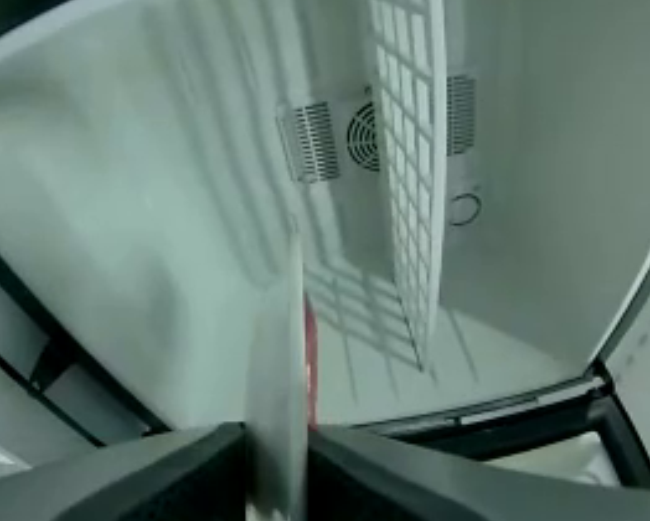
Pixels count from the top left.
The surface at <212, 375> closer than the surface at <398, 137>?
No.
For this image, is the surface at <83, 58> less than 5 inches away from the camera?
No.
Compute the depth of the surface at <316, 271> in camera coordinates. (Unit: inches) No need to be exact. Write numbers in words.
Nineteen inches.
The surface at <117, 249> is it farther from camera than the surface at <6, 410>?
Yes.
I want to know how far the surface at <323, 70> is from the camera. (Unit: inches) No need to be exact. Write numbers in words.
Twelve inches.
